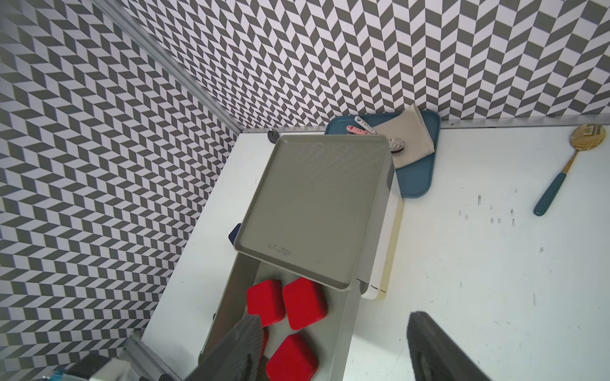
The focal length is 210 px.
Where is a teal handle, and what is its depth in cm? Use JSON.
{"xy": [541, 208], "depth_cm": 36.0}
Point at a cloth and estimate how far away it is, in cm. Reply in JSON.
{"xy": [405, 127], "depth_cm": 50.4}
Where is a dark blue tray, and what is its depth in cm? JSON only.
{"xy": [414, 175], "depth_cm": 47.6}
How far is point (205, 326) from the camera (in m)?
0.549
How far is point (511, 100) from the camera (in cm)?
41.9
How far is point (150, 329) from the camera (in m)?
0.620
